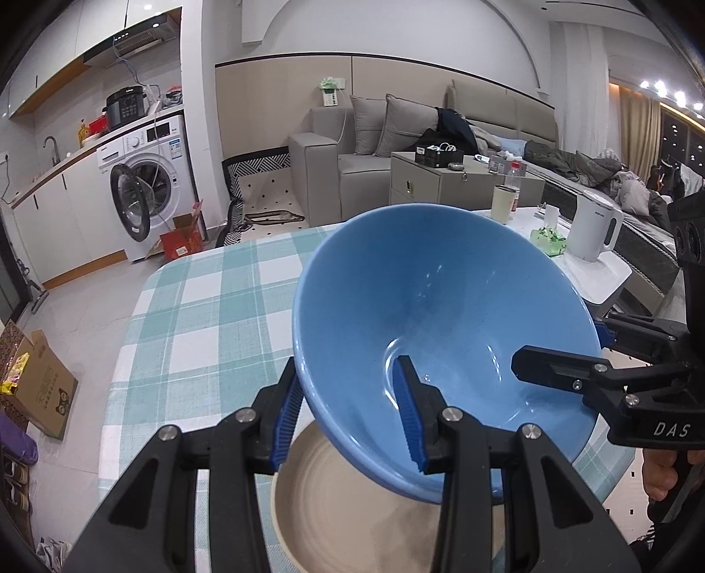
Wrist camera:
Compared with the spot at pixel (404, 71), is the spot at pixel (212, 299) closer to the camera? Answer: Yes
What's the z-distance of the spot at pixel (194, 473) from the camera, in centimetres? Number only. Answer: 6.0
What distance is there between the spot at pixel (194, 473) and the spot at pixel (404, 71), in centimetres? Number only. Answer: 252.1
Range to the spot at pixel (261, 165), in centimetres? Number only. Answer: 184.4
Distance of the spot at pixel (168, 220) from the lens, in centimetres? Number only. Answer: 133.5
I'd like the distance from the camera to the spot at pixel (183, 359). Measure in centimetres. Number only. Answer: 30.6
